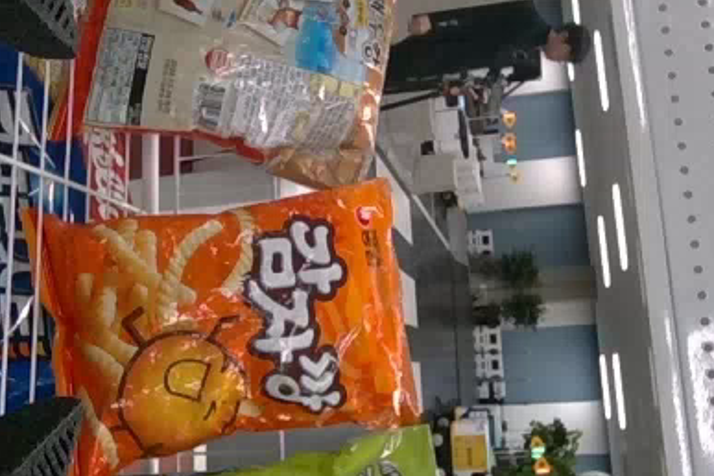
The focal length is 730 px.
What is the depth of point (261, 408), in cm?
43.5
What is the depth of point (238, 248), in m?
0.429
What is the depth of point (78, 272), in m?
0.400
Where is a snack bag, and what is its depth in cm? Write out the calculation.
Location: (253, 320)
Opposite edges: (55, 360), (398, 298)
Size in pixels = √((398 − 55)² + (360 − 298)²) = 349 px
Real size ≈ 21.1 cm
Distance from the camera = focal length × real size / size in pixels = 730 × 21.1 / 349 = 44.1 cm
